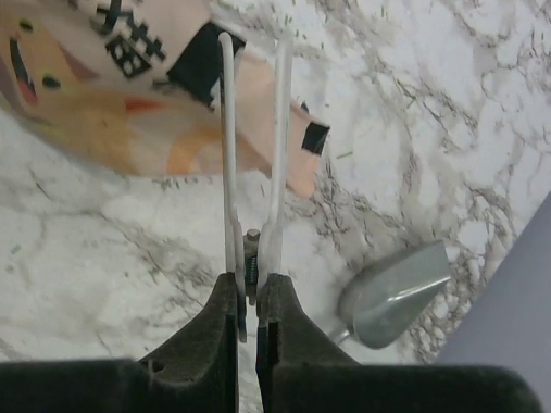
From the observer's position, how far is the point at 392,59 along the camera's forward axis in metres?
0.42

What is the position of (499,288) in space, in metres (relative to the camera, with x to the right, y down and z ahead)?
(0.298, 0.109, 0.560)

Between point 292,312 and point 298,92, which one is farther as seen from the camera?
point 298,92

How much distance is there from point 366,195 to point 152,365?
0.38 m

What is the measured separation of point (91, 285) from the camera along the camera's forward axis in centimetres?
33.1

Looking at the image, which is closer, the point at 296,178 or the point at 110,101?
the point at 110,101

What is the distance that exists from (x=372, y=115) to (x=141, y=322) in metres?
0.28

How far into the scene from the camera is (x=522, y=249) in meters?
0.57

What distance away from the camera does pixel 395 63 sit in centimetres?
42.0

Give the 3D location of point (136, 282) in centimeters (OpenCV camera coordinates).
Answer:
(-11.4, 6.2, 34.6)

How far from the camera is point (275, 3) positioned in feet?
1.17

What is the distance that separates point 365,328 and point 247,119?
0.963 feet

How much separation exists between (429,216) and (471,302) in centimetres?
14.8

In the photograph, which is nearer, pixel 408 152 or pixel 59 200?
pixel 59 200

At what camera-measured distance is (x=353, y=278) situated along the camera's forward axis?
0.44 meters

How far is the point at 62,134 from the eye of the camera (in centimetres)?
24.4

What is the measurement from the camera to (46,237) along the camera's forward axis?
1.022 ft
